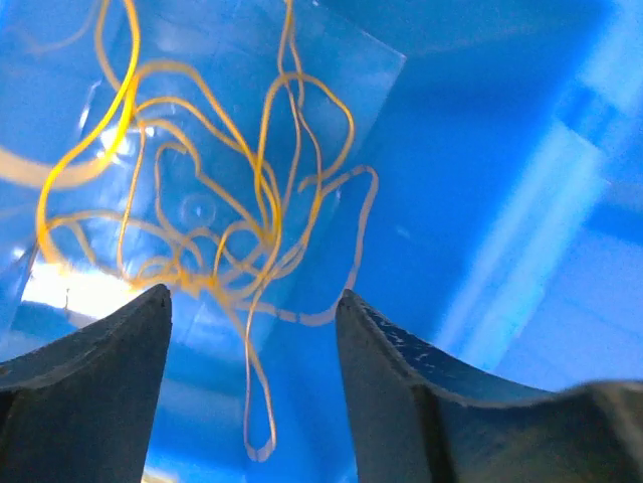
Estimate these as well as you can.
Looking at the gripper, is the blue bin at pixel [522, 100] off to its left or its right?
Answer:
Right.
How far does the blue bin at pixel [522, 100] lie from the point of view of this shot?
Answer:
5.0 inches.
